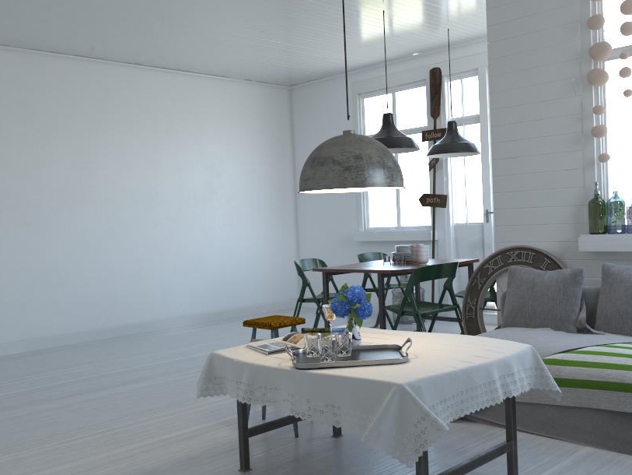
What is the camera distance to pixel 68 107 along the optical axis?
350 inches

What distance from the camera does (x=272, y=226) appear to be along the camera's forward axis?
1121 centimetres

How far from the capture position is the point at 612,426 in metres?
3.99

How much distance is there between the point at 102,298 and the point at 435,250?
4535 mm

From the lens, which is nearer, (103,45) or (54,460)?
(54,460)

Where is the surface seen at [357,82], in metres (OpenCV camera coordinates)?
(0.63, -2.33, 10.40)

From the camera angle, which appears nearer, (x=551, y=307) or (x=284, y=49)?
(x=551, y=307)

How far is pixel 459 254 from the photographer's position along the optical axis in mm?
9287

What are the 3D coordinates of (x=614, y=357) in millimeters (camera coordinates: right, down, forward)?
(1828, 731, 4160)

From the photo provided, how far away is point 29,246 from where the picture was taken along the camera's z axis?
853 cm

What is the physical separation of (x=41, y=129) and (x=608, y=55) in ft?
21.6

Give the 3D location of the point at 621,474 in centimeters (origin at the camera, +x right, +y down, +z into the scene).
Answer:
(164, 127, 364)

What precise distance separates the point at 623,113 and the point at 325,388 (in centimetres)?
359

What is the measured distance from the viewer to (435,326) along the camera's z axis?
882 centimetres

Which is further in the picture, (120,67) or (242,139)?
(242,139)

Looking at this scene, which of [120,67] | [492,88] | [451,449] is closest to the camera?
[451,449]

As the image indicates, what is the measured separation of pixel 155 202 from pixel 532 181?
5.64m

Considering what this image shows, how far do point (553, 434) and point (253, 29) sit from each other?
570 centimetres

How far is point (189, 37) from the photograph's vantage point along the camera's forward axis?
830cm

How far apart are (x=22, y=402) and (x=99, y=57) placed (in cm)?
491

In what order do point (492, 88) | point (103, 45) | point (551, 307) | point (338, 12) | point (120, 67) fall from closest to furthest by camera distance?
1. point (551, 307)
2. point (492, 88)
3. point (338, 12)
4. point (103, 45)
5. point (120, 67)

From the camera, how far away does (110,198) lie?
928 cm

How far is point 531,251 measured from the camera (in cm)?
584
